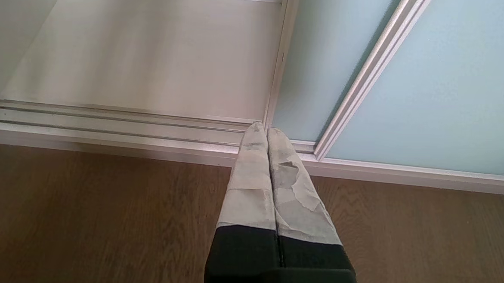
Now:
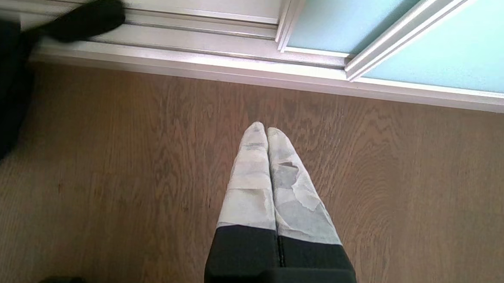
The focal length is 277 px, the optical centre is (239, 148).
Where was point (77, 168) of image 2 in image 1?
[94, 236]
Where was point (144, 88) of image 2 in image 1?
[159, 171]
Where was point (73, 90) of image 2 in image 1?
[102, 172]
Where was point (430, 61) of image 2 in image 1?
[366, 140]
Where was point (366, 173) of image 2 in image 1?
[345, 240]
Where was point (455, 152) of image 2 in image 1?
[417, 220]
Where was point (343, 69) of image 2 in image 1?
[313, 153]
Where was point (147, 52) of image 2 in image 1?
[166, 142]
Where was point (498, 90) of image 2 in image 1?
[427, 165]
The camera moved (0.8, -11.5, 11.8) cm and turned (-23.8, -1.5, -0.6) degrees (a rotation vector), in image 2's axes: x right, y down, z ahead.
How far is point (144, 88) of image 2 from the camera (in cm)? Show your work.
In image 1: (159, 171)
Lens distortion: small
Without the rotation = (159, 171) rotated by (23.8, 1.5, 0.6) degrees = (163, 52)
Parallax in y = 52 − 88 = -36 px
Pixels from centre = 52 − 148 = -96 px
Depth = (focal length × move down − pixels from centre × move ahead) ÷ parallax = (277 × (-11.5) − (-96) × 11.8) ÷ (-36) = (-3185.5 − (-1132.8)) ÷ (-36) = -2052.7 ÷ (-36) = 57.0 cm
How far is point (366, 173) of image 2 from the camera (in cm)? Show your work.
In image 1: (345, 240)
Lens distortion: small
Without the rotation = (345, 240) rotated by (23.8, 1.5, 0.6) degrees = (348, 123)
Parallax in y = 123 − 173 = -50 px
Pixels from centre = 123 − 148 = -25 px
Depth = (focal length × move down − pixels from centre × move ahead) ÷ parallax = (277 × (-11.5) − (-25) × 11.8) ÷ (-50) = (-3185.5 − (-295)) ÷ (-50) = -2890.5 ÷ (-50) = 57.8 cm
